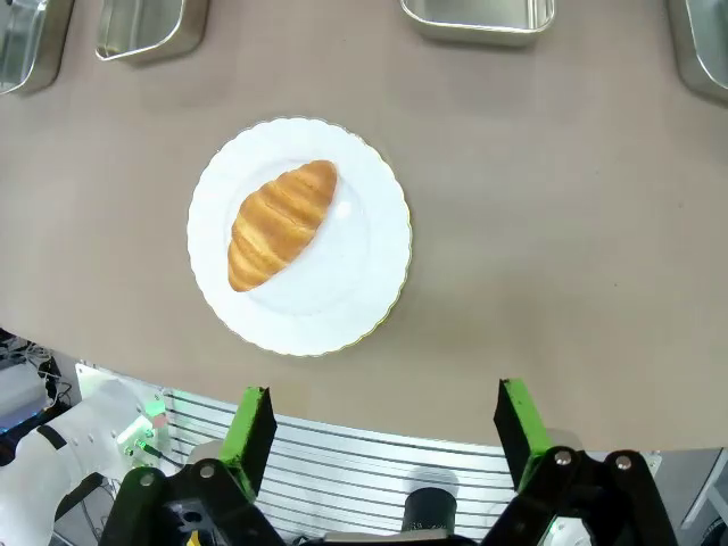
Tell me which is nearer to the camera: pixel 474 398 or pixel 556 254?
pixel 556 254

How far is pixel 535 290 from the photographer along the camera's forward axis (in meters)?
0.358

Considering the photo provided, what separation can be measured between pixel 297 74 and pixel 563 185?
0.279 m

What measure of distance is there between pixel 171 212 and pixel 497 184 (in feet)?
1.132

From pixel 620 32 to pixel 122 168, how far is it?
58.1 cm

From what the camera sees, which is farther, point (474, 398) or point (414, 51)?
point (474, 398)

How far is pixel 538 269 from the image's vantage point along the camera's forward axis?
35.4 centimetres

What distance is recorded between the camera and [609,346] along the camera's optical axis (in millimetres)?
349

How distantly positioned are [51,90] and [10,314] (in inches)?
15.16

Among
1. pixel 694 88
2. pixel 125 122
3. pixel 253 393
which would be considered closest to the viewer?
pixel 253 393

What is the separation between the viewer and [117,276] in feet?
1.476

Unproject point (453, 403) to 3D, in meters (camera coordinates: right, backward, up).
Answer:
(0.088, -0.389, -0.120)

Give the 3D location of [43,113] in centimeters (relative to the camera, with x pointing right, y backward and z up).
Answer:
(-49.1, -44.8, 25.9)

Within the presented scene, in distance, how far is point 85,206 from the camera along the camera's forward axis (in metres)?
0.448

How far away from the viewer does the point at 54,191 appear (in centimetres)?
45.9

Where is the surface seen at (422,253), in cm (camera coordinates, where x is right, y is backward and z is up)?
(5.3, -37.4, 2.7)

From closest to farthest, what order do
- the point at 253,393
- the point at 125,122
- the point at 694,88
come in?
the point at 253,393 < the point at 694,88 < the point at 125,122

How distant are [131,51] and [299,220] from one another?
29.6 cm

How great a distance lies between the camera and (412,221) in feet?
1.217

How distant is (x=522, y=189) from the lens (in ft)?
1.137

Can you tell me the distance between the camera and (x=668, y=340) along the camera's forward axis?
0.334 metres

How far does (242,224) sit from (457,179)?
19.8 cm

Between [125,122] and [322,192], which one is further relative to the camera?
[125,122]
